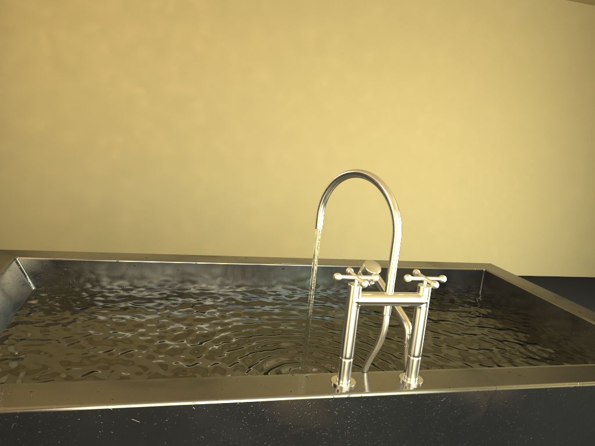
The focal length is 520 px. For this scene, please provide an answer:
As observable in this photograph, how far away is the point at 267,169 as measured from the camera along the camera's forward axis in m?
4.38

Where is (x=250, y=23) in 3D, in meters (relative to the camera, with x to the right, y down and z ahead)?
(-0.38, -1.53, 4.11)

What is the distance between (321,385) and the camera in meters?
1.10

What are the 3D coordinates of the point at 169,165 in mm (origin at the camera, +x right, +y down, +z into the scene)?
(-1032, -400, 4168)

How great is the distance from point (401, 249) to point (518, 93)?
1.83m

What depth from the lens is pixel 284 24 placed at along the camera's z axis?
4177 millimetres

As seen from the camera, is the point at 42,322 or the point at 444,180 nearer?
the point at 42,322

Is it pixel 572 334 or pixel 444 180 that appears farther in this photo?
pixel 444 180

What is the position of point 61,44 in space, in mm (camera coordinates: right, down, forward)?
(-1746, -1263, 3808)

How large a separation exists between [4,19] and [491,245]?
15.0 feet

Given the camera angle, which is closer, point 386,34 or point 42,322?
point 42,322

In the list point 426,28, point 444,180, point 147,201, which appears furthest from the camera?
point 444,180

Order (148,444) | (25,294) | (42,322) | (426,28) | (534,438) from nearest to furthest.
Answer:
(148,444)
(534,438)
(42,322)
(25,294)
(426,28)

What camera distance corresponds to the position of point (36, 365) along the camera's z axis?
1.29 m

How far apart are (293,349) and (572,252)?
4.78 metres

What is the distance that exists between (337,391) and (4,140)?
12.1ft

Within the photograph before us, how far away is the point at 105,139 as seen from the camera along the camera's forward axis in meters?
4.01

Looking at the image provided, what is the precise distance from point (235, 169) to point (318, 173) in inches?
28.5

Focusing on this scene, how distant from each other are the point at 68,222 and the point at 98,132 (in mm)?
749

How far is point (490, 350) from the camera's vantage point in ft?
5.47

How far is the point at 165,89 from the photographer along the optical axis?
13.3ft

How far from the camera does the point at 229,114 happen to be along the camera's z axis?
4.21 metres

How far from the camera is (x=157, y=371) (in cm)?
132
